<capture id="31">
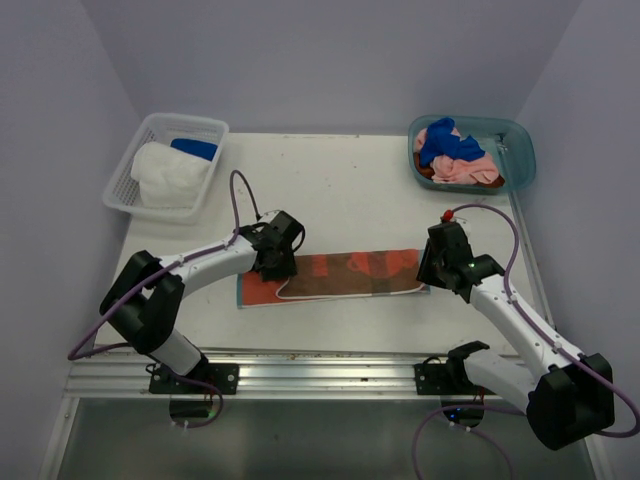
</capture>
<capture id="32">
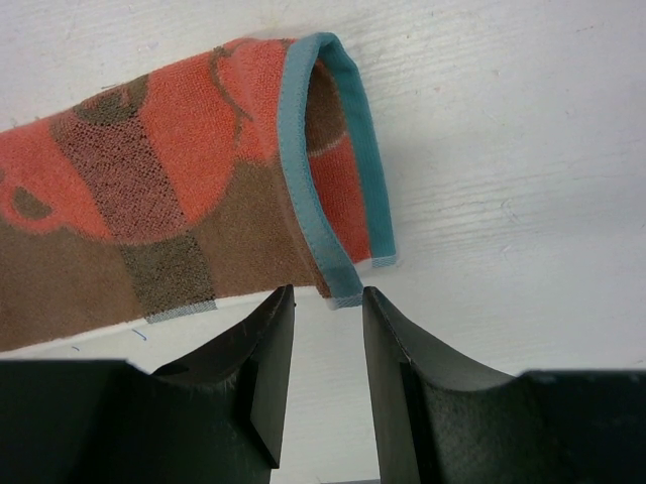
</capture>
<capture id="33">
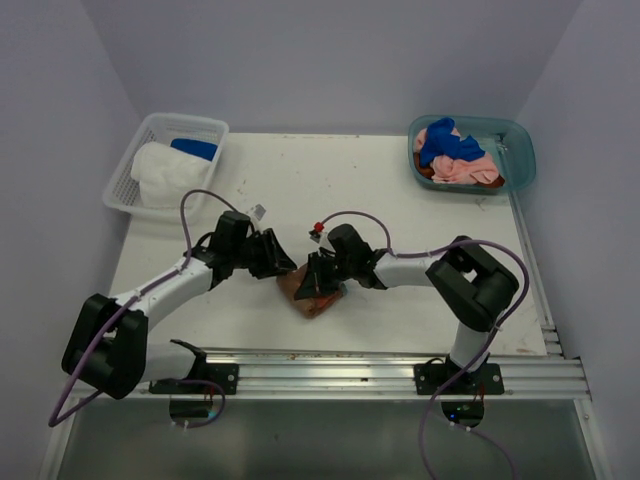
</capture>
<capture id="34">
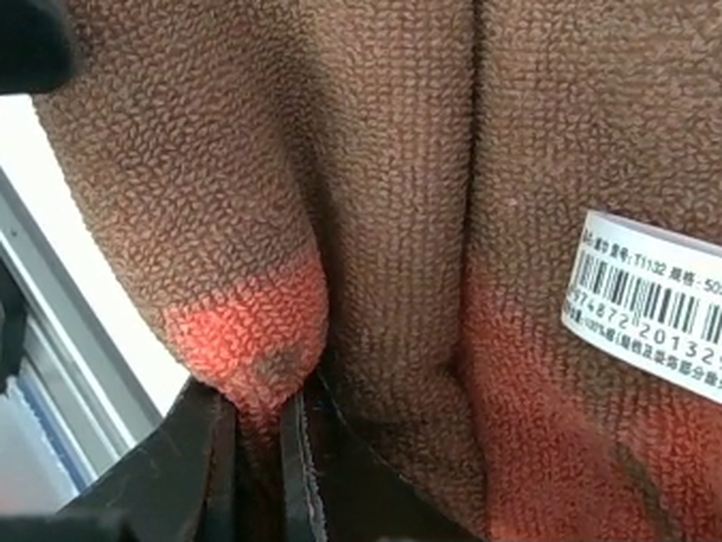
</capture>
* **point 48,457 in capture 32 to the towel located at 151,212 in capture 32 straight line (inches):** 8
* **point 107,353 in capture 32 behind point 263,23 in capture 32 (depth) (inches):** 3
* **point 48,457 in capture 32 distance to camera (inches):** 1
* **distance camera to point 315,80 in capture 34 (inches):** 5
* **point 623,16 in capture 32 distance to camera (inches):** 7
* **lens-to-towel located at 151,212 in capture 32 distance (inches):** 9
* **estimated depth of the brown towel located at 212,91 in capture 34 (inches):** 4
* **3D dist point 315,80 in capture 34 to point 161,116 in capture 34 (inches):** 1
